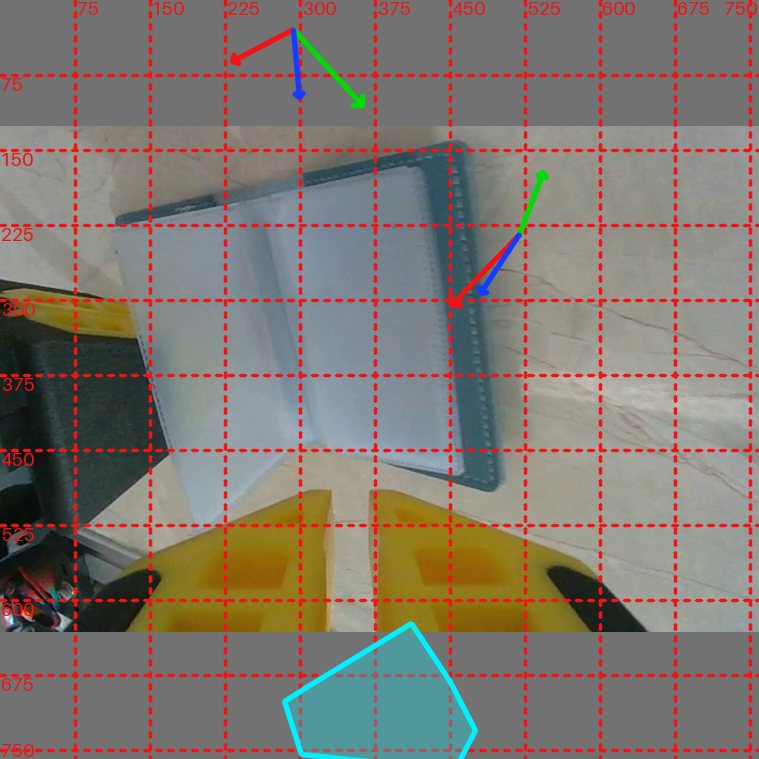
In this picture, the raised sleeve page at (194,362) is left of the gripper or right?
Left
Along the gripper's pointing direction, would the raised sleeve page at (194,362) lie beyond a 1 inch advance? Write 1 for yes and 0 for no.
1
